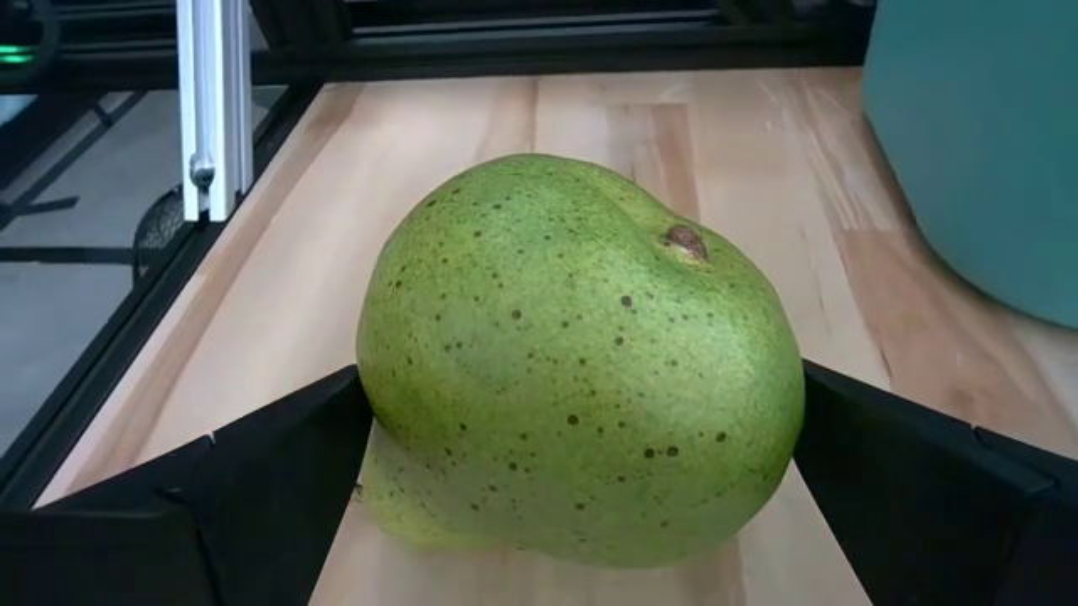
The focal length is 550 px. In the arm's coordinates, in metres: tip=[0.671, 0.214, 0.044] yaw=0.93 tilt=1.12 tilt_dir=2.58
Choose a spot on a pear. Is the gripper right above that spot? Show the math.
Pear: at (581, 361)
Spot straight below the gripper: (588, 391)
Gap right in the image: about 0.001 m
Gap up in the image: about -0.014 m (measured parallel to the ground, though from here the point appears above the landing spot)
Image right, in the arm's axes = (cos(yaw), sin(yaw)) = (cos(0.93), sin(0.93)) = (0.598, 0.802)
Image up, in the arm's axes = (-sin(yaw), cos(yaw)) = (-0.802, 0.598)
Move = gap right * image right + gap up * image up = 0.001 * (0.598, 0.802) + (-0.014) * (-0.802, 0.598) = (0.012, -0.008) m
Target = tip + move = (0.671, 0.214) + (0.012, -0.008) = (0.683, 0.206) m
Length of the move = sqrt(0.012^2 + (-0.008)^2) = 0.014 m
Lined up (within 0.02 m)? 0.014 < 0.02, so yes
